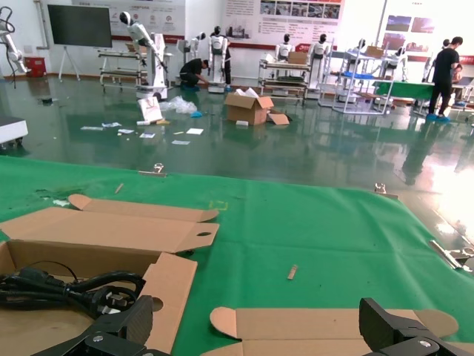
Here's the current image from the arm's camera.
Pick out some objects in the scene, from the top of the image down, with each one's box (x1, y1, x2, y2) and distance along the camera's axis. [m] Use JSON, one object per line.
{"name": "black display screen", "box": [48, 4, 112, 47], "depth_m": 5.756}
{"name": "white humanoid robot", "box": [119, 12, 168, 100], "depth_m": 5.099}
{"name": "white humanoid robot", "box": [208, 26, 228, 93], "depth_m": 5.854}
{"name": "white humanoid robot", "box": [190, 32, 206, 60], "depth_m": 6.049}
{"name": "white humanoid robot", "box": [307, 34, 330, 93], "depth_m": 5.868}
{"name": "white humanoid robot", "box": [275, 34, 296, 78], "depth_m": 5.965}
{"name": "white humanoid robot", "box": [422, 39, 450, 82], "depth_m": 5.303}
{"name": "brown cardboard box", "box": [365, 46, 384, 58], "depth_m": 5.219}
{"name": "brown cardboard box", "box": [288, 52, 307, 65], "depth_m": 5.855}
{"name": "red box", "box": [24, 57, 46, 78], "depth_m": 5.938}
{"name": "brown cardboard box", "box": [225, 93, 273, 125], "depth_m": 4.111}
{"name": "clear plastic bag", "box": [159, 96, 197, 113], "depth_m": 4.737}
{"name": "metal binder clip", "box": [138, 163, 167, 177], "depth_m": 0.805}
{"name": "open cardboard box", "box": [0, 195, 218, 356], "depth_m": 0.437}
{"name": "brown cardboard box", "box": [0, 195, 219, 253], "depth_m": 0.508}
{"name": "brown cardboard box", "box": [0, 240, 197, 356], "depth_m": 0.343}
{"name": "black power cable", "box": [0, 263, 145, 319], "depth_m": 0.353}
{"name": "brown cardboard box", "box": [203, 307, 458, 356], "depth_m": 0.348}

